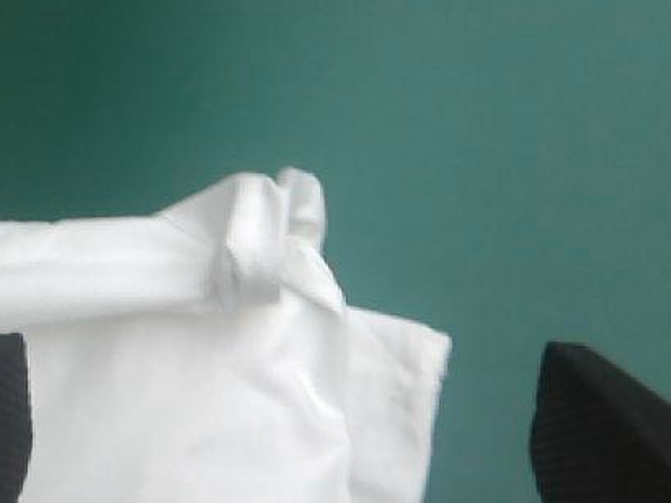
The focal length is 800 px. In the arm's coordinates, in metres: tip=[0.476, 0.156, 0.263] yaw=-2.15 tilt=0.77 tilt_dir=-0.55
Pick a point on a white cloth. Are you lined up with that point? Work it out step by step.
White cloth: pixel (234, 420)
Where the gripper would land if it went straight down: (285, 467)
Gap right in the picture ≈ -0.017 m
Gap up in the picture ≈ 0.014 m
Picture right, in the arm's axes = (cos(yaw), sin(yaw)) = (cos(-2.15), sin(-2.15)) = (-0.547, -0.837)
Picture up, in the arm's axes = (-sin(yaw), cos(yaw)) = (0.837, -0.547)
Move = gap right × picture right + gap up × picture up = -0.017 × (-0.547, -0.837) + 0.014 × (0.837, -0.547) = (0.021, 0.007) m
Target = tip + move = (0.476, 0.156) + (0.021, 0.007) = (0.497, 0.163) m
Distance to move = √(0.021² + 0.007²) = 0.022 m
Lined up (within 0.02 m)? 0.022 ≥ 0.02, so no
